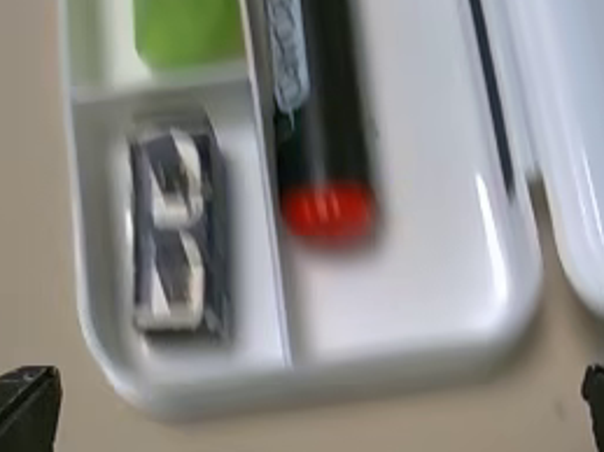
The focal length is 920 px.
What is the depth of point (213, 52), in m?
0.182
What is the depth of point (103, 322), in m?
0.178
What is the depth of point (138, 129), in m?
0.183
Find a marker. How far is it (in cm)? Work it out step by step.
Pixel: (327, 201)
Edges: (266, 19), (349, 10)
Size in pixels = √((349 − 266)² + (19 − 10)²) = 83 px
Actual size ≈ 1.6 cm
Depth = focal length × actual size / size in pixels = 920 × 1.6 / 83 = 17.7 cm
